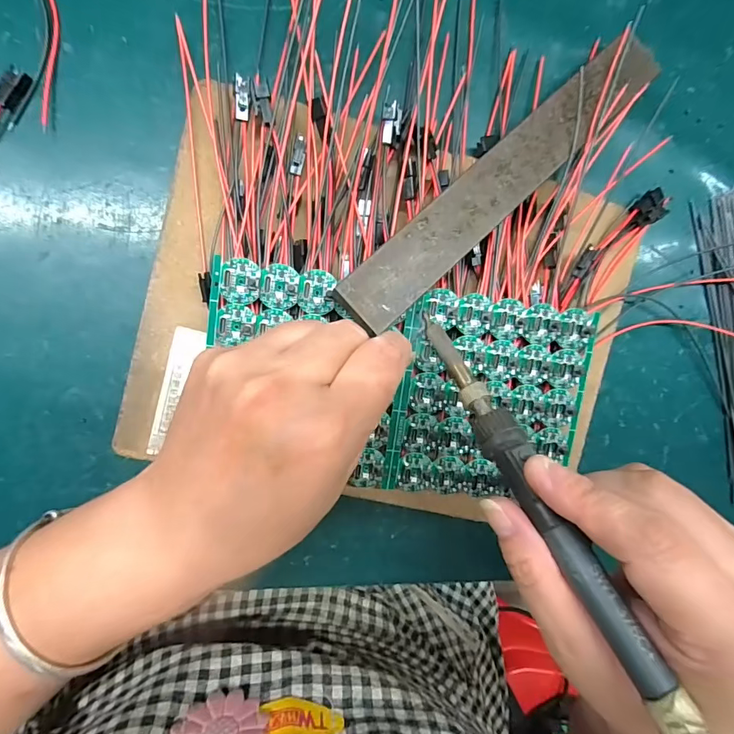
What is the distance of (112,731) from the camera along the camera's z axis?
0.595 ft

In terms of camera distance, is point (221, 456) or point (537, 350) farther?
point (537, 350)

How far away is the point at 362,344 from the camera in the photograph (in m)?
0.166

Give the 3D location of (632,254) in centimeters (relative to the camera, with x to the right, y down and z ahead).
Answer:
(15.6, -6.6, 25.7)

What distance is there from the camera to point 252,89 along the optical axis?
0.204m

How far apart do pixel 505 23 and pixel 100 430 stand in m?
0.306

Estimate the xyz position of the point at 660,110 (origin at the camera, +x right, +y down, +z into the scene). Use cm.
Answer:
(17.4, -15.2, 25.9)

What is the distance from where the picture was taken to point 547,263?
23.9 centimetres

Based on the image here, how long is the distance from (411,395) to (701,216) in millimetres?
210

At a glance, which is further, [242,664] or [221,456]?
[242,664]

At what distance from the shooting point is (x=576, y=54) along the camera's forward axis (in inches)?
9.68

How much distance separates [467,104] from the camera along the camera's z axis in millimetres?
238

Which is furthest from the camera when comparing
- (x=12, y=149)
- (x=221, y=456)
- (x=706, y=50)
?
(x=706, y=50)

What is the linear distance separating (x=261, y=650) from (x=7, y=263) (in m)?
0.233

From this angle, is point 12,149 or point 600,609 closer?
point 600,609

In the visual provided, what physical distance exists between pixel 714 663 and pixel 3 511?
0.982ft

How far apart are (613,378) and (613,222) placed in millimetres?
91

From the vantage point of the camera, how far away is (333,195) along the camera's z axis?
22.2 cm

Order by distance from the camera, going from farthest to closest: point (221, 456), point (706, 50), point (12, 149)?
1. point (706, 50)
2. point (12, 149)
3. point (221, 456)

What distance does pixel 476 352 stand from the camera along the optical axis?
231 millimetres

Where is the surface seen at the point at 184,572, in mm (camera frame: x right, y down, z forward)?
(-68, 76, 163)

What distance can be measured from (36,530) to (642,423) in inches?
12.59

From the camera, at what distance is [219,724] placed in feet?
0.618
